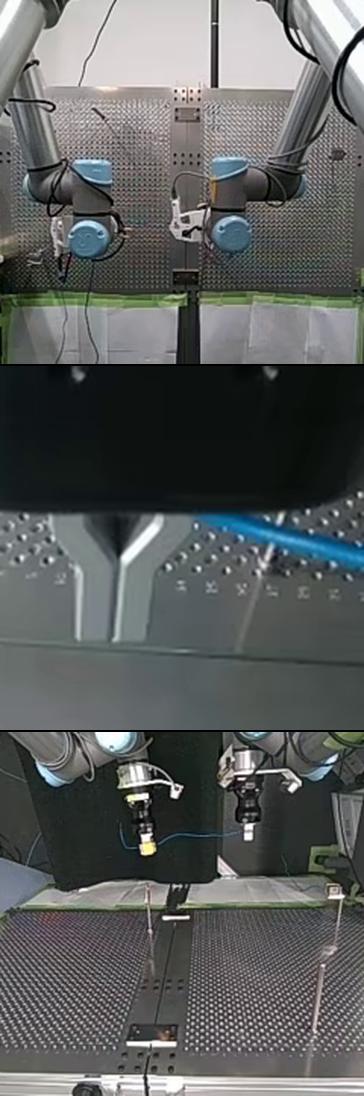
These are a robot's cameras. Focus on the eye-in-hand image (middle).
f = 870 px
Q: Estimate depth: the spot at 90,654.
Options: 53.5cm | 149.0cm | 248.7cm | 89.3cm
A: 53.5cm
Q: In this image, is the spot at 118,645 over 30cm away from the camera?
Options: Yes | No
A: Yes
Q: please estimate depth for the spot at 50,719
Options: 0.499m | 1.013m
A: 0.499m
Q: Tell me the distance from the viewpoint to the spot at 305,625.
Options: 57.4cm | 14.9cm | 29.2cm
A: 57.4cm
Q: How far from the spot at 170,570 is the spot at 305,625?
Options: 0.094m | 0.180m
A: 0.094m
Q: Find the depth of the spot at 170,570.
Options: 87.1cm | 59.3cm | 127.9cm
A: 59.3cm
